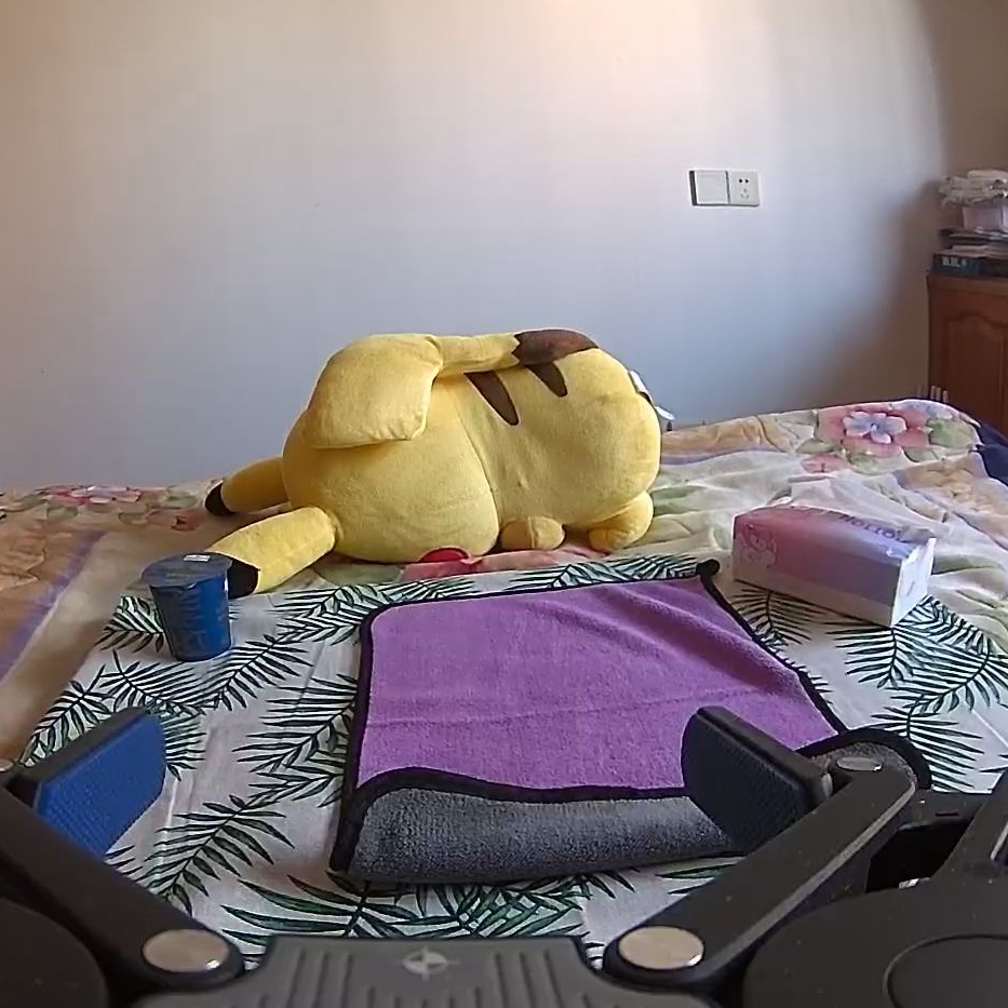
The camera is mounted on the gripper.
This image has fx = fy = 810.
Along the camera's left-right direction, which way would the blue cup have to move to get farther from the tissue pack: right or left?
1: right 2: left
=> 2
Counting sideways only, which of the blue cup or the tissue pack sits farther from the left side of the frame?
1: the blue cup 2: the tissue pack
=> 2
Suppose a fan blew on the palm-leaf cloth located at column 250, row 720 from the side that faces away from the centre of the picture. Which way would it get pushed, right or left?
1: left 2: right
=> 2
